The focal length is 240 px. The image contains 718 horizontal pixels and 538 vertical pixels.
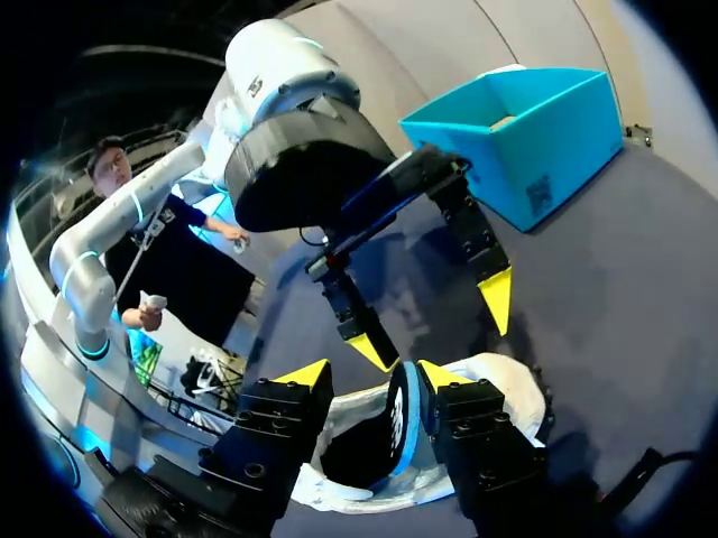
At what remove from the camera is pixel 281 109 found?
123 millimetres

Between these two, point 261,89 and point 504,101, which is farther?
point 504,101

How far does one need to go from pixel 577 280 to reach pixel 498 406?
0.204m

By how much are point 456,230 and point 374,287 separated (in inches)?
10.85

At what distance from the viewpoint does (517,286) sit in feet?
0.744

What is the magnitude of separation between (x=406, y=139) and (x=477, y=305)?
1.523m

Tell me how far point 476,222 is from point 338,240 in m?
0.095

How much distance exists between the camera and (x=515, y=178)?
0.209 meters

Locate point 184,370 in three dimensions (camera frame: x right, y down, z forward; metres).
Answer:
(-2.190, 1.093, 1.903)

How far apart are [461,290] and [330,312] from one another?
0.799 ft

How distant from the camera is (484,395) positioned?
2.78 inches

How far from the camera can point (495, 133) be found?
177 millimetres

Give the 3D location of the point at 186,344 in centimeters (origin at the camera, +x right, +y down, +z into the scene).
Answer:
(-201.2, 73.9, 186.3)

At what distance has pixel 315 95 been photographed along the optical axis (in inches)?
4.90

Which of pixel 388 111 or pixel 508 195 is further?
pixel 388 111

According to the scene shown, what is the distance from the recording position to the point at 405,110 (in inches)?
52.06

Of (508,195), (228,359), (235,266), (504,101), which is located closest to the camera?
(508,195)

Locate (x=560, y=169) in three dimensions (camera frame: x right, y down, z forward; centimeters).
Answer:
(23.0, -13.2, 20.3)

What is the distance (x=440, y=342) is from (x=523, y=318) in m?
0.096

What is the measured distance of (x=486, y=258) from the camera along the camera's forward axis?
0.111 meters

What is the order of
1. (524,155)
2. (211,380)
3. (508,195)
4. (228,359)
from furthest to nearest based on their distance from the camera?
1. (228,359)
2. (211,380)
3. (508,195)
4. (524,155)

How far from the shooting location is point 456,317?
0.257 meters

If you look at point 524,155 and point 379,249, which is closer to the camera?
point 524,155
